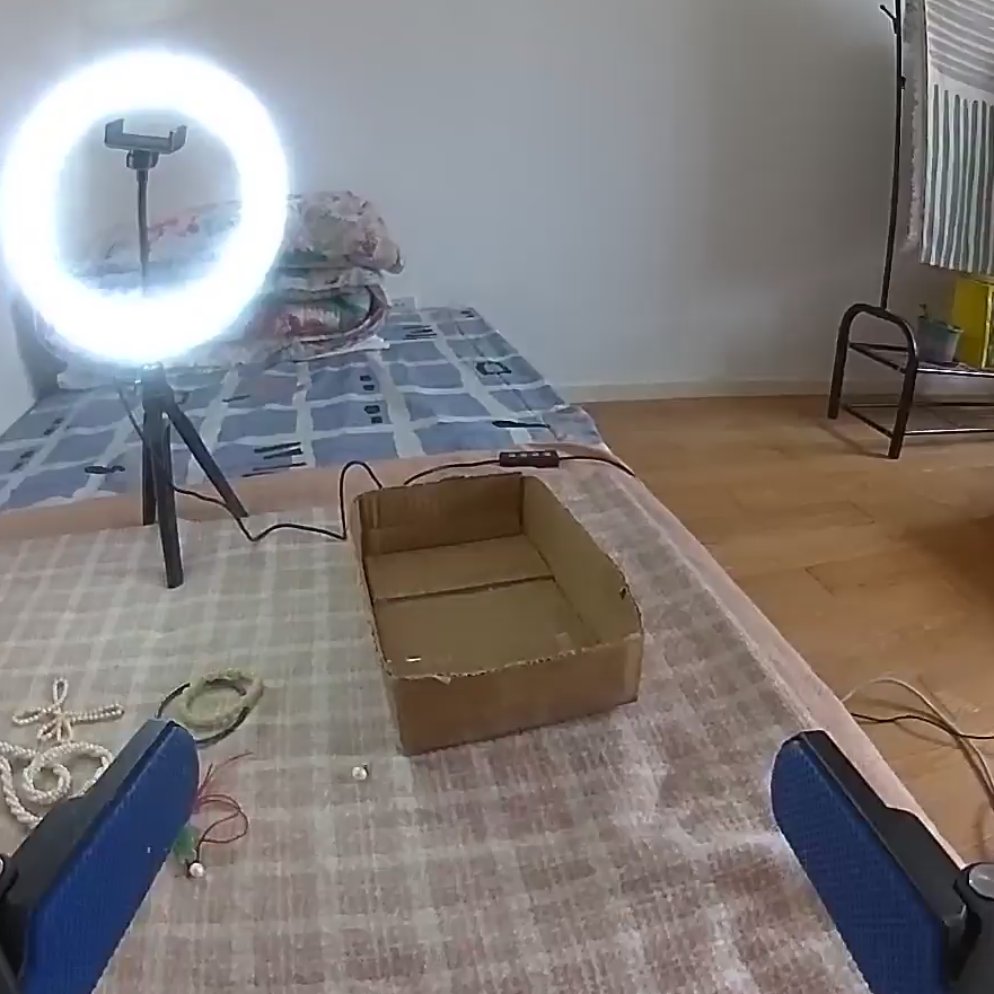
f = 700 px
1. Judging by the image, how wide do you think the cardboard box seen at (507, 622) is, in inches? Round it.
8 inches or so.
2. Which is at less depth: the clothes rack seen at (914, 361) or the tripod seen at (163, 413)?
The closer one is the tripod.
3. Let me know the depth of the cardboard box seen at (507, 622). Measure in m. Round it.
Looks like 0.53 metres.
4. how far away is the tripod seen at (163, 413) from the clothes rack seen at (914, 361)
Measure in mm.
Around 1770 millimetres.
